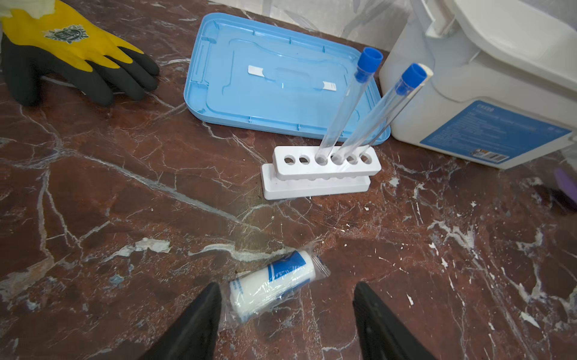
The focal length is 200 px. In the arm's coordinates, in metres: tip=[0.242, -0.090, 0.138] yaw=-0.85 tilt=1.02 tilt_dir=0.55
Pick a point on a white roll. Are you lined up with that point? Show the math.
White roll: pixel (271, 288)
Going straight down, the gripper lands at: (255, 300)
Offset right in the image ≈ 0.014 m
Offset up in the image ≈ 0.009 m
Image right, in the arm's axes = (cos(yaw), sin(yaw)) = (cos(-0.85), sin(-0.85)) = (0.660, -0.751)
Image up, in the arm's axes = (-sin(yaw), cos(yaw)) = (0.751, 0.660)
Move = offset right × image right + offset up × image up = 0.014 × (0.660, -0.751) + 0.009 × (0.751, 0.660) = (0.016, -0.005) m
Target = tip + move = (0.242, -0.090) + (0.016, -0.005) = (0.258, -0.095) m
Distance to move = √(0.016² + (-0.005)²) = 0.017 m
Lined up (within 0.02 m)? 0.017 < 0.02, so yes
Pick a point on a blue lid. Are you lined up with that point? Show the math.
Blue lid: pixel (265, 93)
Going straight down, the gripper lands at: (255, 300)
Offset right in the image ≈ -0.002 m
Offset up in the image ≈ 0.280 m
Image right, in the arm's axes = (cos(yaw), sin(yaw)) = (cos(-0.85), sin(-0.85)) = (0.660, -0.751)
Image up, in the arm's axes = (-sin(yaw), cos(yaw)) = (0.751, 0.660)
Move = offset right × image right + offset up × image up = -0.002 × (0.660, -0.751) + 0.280 × (0.751, 0.660) = (0.209, 0.186) m
Target = tip + move = (0.242, -0.090) + (0.209, 0.186) = (0.451, 0.096) m
Distance to move = √(0.209² + 0.186²) = 0.280 m
Lined up (within 0.02 m)? 0.280 ≥ 0.02, so no
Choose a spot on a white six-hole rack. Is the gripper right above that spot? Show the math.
White six-hole rack: pixel (322, 184)
Going straight down, the gripper lands at: (255, 300)
Offset right in the image ≈ 0.076 m
Offset up in the image ≈ 0.122 m
Image right, in the arm's axes = (cos(yaw), sin(yaw)) = (cos(-0.85), sin(-0.85)) = (0.660, -0.751)
Image up, in the arm's axes = (-sin(yaw), cos(yaw)) = (0.751, 0.660)
Move = offset right × image right + offset up × image up = 0.076 × (0.660, -0.751) + 0.122 × (0.751, 0.660) = (0.142, 0.023) m
Target = tip + move = (0.242, -0.090) + (0.142, 0.023) = (0.384, -0.067) m
Distance to move = √(0.142² + 0.023²) = 0.144 m
Lined up (within 0.02 m)? 0.144 ≥ 0.02, so no
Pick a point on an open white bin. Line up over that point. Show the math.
Open white bin: pixel (468, 78)
Going straight down, the gripper lands at: (255, 300)
Offset right in the image ≈ 0.231 m
Offset up in the image ≈ 0.223 m
Image right, in the arm's axes = (cos(yaw), sin(yaw)) = (cos(-0.85), sin(-0.85)) = (0.660, -0.751)
Image up, in the arm's axes = (-sin(yaw), cos(yaw)) = (0.751, 0.660)
Move = offset right × image right + offset up × image up = 0.231 × (0.660, -0.751) + 0.223 × (0.751, 0.660) = (0.320, -0.026) m
Target = tip + move = (0.242, -0.090) + (0.320, -0.026) = (0.562, -0.116) m
Distance to move = √(0.320² + (-0.026)²) = 0.321 m
Lined up already (within 0.02 m)? 0.321 ≥ 0.02, so no
